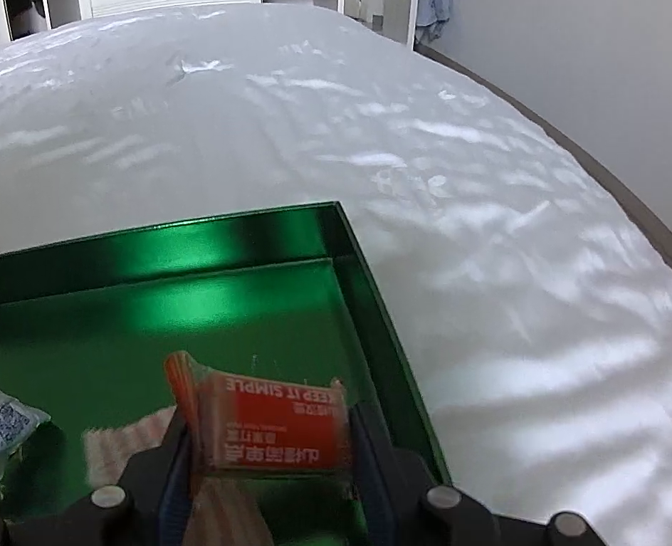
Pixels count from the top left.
Measured in 3D, the distance from point [359, 452] to point [85, 3] is 81 in.
The distance from the camera to point [223, 270] is 8 in.
In camera coordinates, point [391, 218] has a depth of 10 in.
Relative to the camera, point [30, 369] sits at a depth of 6 in.
When point [85, 3] and point [571, 105] are compared by camera distance, the farther is point [571, 105].
In this photo, of point [359, 452] and point [282, 65], the one closer to the camera is point [359, 452].
The 3D distance between point [282, 65] and point [223, 270] comes to 15 in.
